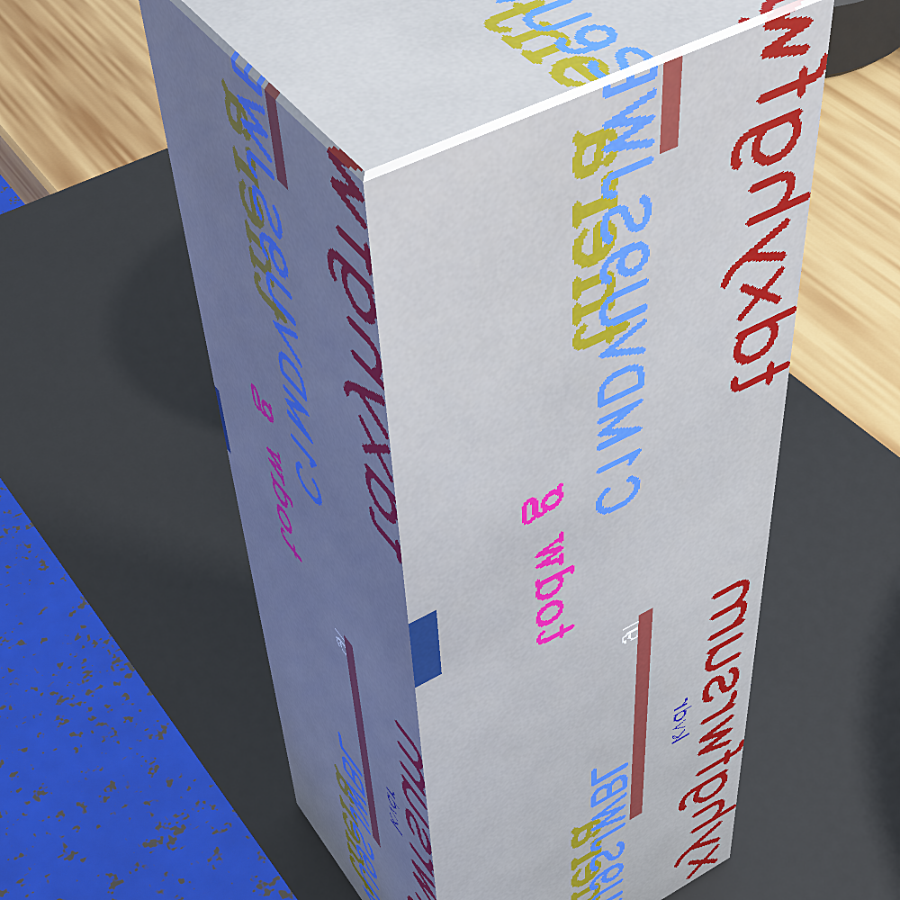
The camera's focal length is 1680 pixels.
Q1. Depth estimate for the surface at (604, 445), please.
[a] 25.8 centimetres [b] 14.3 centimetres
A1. a

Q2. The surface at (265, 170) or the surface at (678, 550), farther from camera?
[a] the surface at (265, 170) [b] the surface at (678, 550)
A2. b

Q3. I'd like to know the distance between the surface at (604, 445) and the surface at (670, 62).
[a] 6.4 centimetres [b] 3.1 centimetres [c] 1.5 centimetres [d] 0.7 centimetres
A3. a

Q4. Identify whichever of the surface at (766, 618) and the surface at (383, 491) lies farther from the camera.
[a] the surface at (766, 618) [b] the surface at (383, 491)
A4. a

